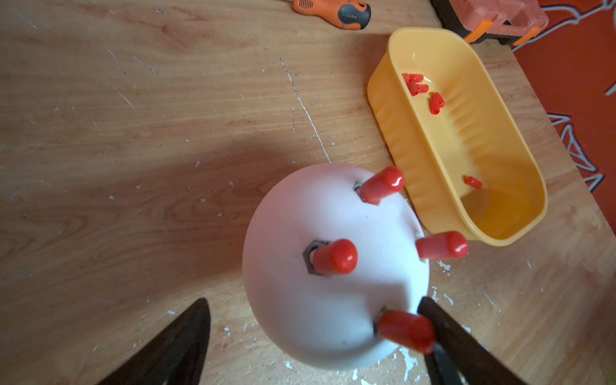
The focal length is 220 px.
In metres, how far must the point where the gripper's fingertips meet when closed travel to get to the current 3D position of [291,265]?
0.020

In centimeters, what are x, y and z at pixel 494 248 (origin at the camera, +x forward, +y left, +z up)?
(29.5, -25.0, -8.0)

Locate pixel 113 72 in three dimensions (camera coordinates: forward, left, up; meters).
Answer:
(0.191, 0.176, 0.095)

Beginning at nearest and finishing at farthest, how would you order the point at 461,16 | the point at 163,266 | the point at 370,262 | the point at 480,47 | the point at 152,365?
the point at 152,365, the point at 370,262, the point at 163,266, the point at 461,16, the point at 480,47

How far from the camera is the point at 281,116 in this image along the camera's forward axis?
238mm

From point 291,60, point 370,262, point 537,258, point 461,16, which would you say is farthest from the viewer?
point 461,16

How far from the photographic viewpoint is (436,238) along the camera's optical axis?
10.1cm

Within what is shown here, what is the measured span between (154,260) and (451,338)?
190mm

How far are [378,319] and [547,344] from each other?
0.360 meters

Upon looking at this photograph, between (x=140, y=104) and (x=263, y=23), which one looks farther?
(x=263, y=23)

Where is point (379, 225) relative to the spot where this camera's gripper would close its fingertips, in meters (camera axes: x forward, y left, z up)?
(0.008, -0.032, 0.033)

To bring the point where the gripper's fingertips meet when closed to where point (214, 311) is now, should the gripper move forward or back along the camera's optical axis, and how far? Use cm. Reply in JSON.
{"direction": "forward", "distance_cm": 7.3}

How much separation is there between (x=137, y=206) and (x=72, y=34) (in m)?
0.158

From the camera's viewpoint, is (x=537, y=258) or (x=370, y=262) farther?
(x=537, y=258)

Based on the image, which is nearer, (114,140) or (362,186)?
(362,186)

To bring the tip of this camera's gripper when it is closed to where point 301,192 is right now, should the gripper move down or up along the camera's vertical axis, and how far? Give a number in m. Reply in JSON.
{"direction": "up", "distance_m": 0.048}

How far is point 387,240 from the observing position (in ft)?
0.336

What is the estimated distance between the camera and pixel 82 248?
0.498ft

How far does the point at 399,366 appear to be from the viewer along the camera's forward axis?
0.205 metres

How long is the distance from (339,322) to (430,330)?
3.4cm

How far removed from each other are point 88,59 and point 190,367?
9.72 inches

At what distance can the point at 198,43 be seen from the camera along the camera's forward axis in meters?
0.228

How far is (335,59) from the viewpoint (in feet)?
0.954

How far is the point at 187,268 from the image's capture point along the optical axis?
0.169 m

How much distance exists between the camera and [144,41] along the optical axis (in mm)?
208

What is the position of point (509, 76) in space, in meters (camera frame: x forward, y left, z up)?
(0.459, -0.422, 0.219)

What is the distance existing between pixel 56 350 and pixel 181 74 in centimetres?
21.6
